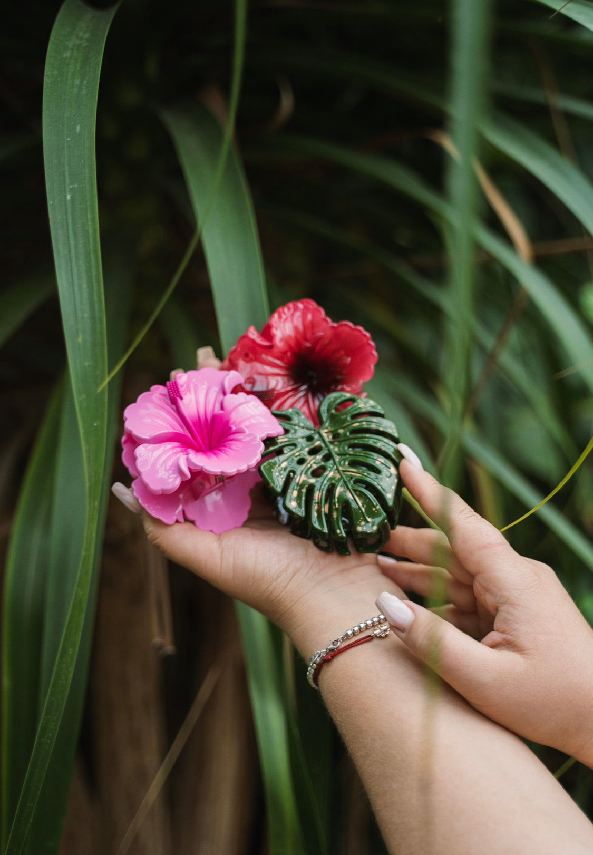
- Can you estimate how far the green monstera leaf hair clip located at 338,474 is from the pink hibiscus hair clip located at 196,448? Use a full sentence.
- Measured point to point, the pink hibiscus hair clip located at 196,448 and the green monstera leaf hair clip located at 338,474 are 7.4 cm apart.
- Do you know how wide the green monstera leaf hair clip located at 338,474 is? Use a full sentence.
- The estimated width of the green monstera leaf hair clip located at 338,474 is 6.7 cm.
- distance camera the red cord bracelet located at 338,649
Use a full sentence.
- Seen from the camera, the red cord bracelet located at 338,649 lies at a depth of 32.5 cm.
- How much is the width of the pink hibiscus hair clip located at 196,448? Use a full sentence.
- The physical width of the pink hibiscus hair clip located at 196,448 comes out to 7.9 cm.
